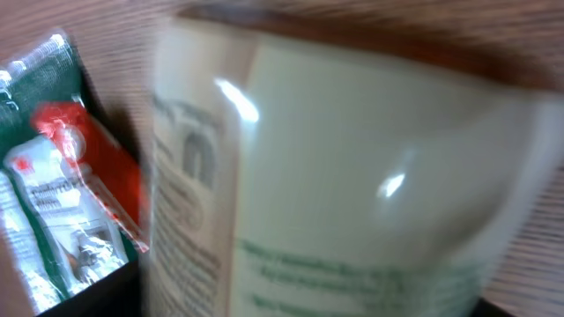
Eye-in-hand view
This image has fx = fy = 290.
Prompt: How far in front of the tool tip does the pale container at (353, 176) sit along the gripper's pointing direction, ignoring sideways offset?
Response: 0.011 m

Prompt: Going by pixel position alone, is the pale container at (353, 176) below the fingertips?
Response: no

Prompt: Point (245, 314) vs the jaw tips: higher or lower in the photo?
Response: lower

